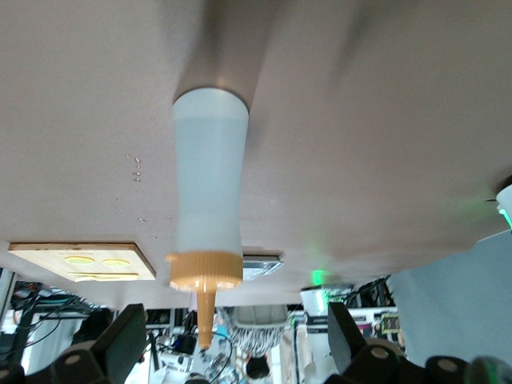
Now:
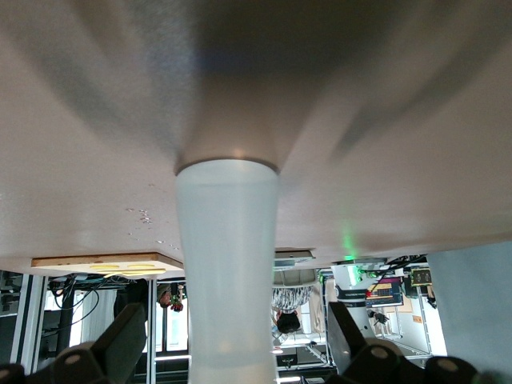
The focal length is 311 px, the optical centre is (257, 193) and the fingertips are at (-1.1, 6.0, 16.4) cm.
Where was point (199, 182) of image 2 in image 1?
[191, 112]
